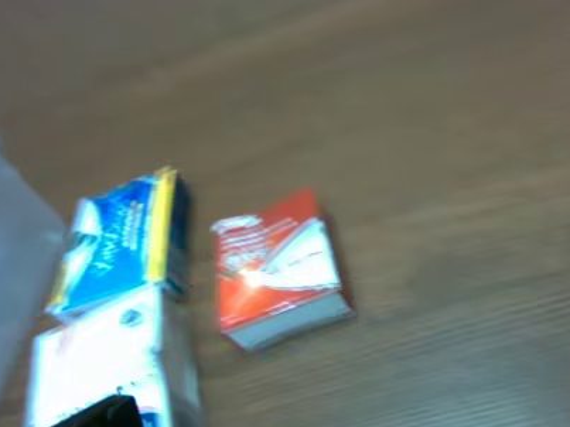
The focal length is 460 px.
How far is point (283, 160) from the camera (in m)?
0.385
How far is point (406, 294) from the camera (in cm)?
26.7
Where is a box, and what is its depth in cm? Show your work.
Location: (279, 280)
Endpoints: (219, 291), (332, 250)
Size in the image = sqrt((332 - 219)^2 + (291 - 250)^2) = 120 px
True size: about 7.2 cm
Depth = focal length * true size / size in the image = 460 * 7.2 / 120 = 27.6 cm
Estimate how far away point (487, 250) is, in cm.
26.9
